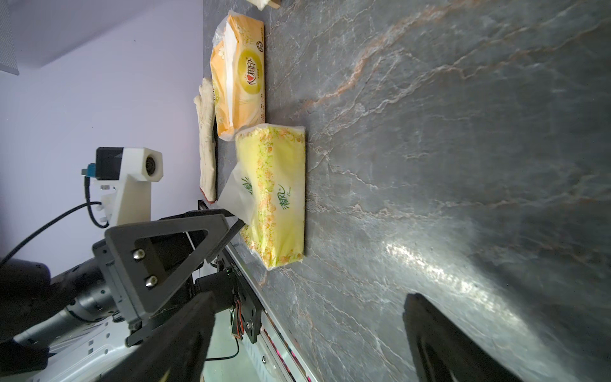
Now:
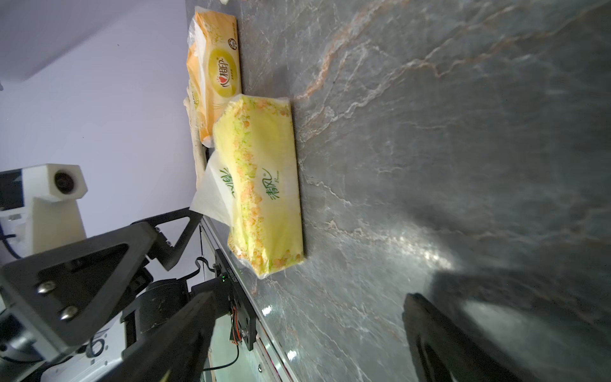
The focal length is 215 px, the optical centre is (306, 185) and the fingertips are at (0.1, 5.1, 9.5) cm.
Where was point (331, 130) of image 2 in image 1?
[361, 124]
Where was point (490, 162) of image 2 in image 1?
[506, 145]
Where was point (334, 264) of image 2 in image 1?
[356, 244]
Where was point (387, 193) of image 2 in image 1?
[414, 176]
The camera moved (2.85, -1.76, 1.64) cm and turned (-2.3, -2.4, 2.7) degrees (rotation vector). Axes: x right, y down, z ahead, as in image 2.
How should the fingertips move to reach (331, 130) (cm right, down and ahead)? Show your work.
Match in image 1: (361, 124)
Lens distortion: small
Without the rotation = (361, 124) rotated by (2.3, 2.4, -2.7) degrees = (368, 111)
Parallax in x = 368 - 331 = 37 px
Pixels from centre = 368 - 306 = 62 px
Depth = (focal length × move right - pixels from centre × move ahead) / parallax = (215 × 2.85 - 62 × 1.64) / 37 = (612.75 - 101.68) / 37 = 511.07 / 37 = 13.8 cm
Right of the camera ≈ 1.6 cm
Down from the camera ≈ -3.3 cm
Offset = (right, down, depth) - fingertips = (1.6, -3.3, 13.8) - (0.1, 5.1, 9.5) = (1.5, -8.4, 4.3) cm
Between the fingers? no
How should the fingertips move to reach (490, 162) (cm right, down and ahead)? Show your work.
Match in image 1: (506, 145)
Lens distortion: small
Without the rotation = (506, 145) rotated by (2.3, 2.4, -2.7) degrees = (523, 124)
Parallax in y = 124 - 162 = -38 px
Pixels from centre = 124 - 185 = -61 px
Depth = (focal length × move down - pixels from centre × move ahead) / parallax = (215 × (-1.76) - (-61) × 1.64) / (-38) = (-378.4 - (-100.04)) / (-38) = -278.36 / (-38) = 7.3 cm
Right of the camera = (x - centre x) × depth / focal length = (490 - 306) × 7.3 / 215 = 6.2 cm
Down from the camera = (y - centre y) × depth / focal length = (162 - 185) × 7.3 / 215 = -0.8 cm
Offset = (right, down, depth) - fingertips = (6.2, -0.8, 7.3) - (0.1, 5.1, 9.5) = (6.1, -5.9, -2.2) cm
Between the fingers? no
